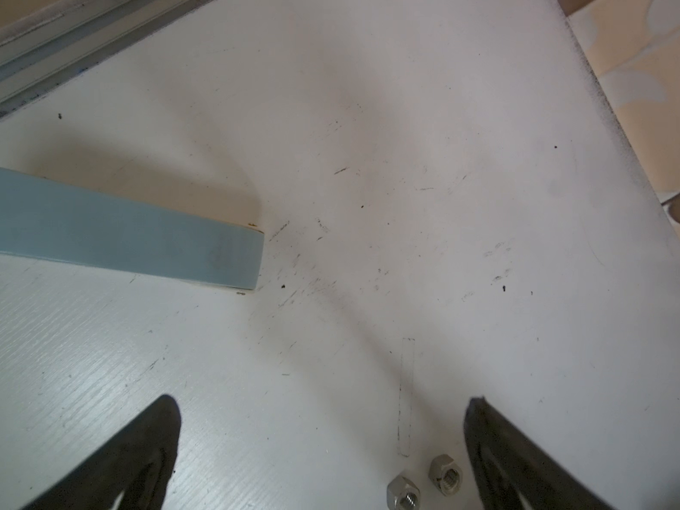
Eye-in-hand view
Point to a grey-blue flat bar. Not visible? Then just say "None". (89, 234)
